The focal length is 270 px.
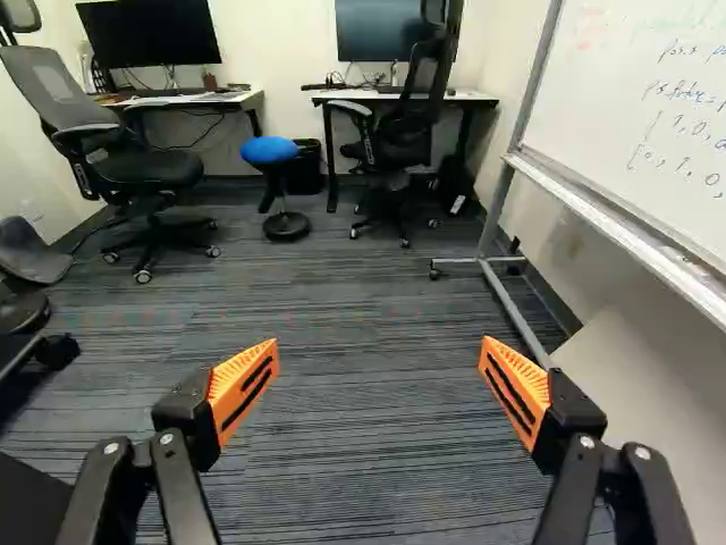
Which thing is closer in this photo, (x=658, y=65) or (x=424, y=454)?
(x=658, y=65)

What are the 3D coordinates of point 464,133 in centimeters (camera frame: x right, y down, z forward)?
(75.6, -124.9, 222.5)

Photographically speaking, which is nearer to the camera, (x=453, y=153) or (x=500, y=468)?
(x=500, y=468)

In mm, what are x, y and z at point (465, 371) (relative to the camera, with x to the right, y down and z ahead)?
(380, 359, 1104)

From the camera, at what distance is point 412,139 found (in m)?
1.526

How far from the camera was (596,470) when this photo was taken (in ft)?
0.303

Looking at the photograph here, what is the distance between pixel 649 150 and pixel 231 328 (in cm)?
154.7

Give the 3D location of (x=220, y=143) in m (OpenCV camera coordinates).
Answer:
(-1.323, -1.220, 2.326)

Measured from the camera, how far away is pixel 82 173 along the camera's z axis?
115.5cm

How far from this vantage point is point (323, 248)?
1777 mm

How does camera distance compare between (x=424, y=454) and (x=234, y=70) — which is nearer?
(x=424, y=454)

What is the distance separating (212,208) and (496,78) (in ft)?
7.616

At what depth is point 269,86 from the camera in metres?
2.081

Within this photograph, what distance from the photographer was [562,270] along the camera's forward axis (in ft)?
4.171

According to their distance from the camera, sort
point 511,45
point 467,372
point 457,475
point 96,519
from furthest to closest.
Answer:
point 511,45, point 467,372, point 457,475, point 96,519

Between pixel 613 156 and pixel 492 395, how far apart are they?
851 mm

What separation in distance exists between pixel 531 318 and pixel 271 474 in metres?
1.270

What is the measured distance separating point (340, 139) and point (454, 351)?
206.2cm

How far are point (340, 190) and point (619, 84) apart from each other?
6.882ft

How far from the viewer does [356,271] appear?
5.213 feet

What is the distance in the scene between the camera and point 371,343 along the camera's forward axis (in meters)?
1.206

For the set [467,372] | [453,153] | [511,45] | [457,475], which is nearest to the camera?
[457,475]

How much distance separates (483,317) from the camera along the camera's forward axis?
1.332m
